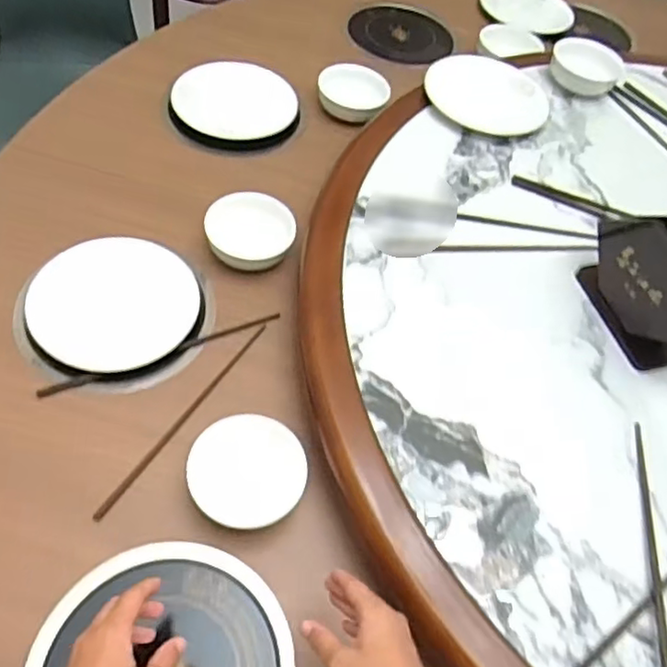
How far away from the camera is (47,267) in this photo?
745mm

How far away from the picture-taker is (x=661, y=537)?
2.010ft

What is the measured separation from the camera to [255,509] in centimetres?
60.1

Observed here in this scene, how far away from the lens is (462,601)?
55.6 cm

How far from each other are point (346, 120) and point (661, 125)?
50.8 centimetres

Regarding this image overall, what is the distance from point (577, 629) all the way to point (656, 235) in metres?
0.398

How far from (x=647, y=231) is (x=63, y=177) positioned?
711 mm

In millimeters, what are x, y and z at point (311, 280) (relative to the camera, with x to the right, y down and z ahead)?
(-24, -60, 718)

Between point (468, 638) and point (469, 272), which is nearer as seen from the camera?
point (468, 638)

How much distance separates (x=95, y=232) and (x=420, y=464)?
0.495 m

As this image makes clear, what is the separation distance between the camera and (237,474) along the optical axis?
612mm

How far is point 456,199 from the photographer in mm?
825

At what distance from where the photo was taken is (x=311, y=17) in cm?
119.4

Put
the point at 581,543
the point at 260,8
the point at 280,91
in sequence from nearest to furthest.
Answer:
the point at 581,543 → the point at 280,91 → the point at 260,8

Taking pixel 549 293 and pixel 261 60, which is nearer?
pixel 549 293

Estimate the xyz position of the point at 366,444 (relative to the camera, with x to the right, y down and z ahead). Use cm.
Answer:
(3.2, 10.8, 62.1)

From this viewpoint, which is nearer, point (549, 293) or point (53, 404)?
point (53, 404)

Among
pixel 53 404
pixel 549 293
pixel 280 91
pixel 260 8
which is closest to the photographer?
pixel 53 404

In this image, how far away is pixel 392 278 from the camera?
750 millimetres

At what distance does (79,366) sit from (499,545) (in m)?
0.467

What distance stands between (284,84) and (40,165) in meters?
0.402

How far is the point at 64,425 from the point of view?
675 mm

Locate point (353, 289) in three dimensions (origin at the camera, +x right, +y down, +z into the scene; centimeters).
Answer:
(2.3, -5.0, 72.6)
